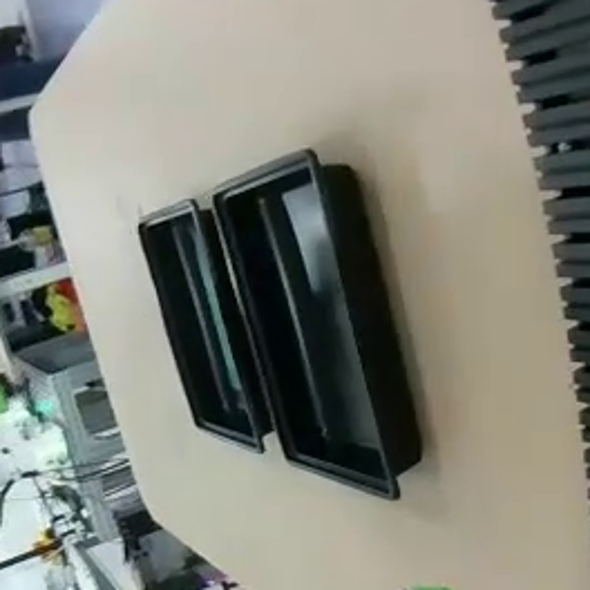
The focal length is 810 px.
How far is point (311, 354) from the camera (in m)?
0.521
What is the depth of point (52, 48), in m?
3.519
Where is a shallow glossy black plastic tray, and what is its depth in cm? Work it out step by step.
Position in the image: (291, 217)
Opposite edges: (276, 161), (367, 491)
Size in pixels = √((367 − 276)² + (491 − 161)²) = 342 px
True size ≈ 19.4 cm
Distance from the camera = focal length × true size ÷ size in pixels = 810 × 19.4 ÷ 342 = 45.9 cm
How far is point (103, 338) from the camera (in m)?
1.035
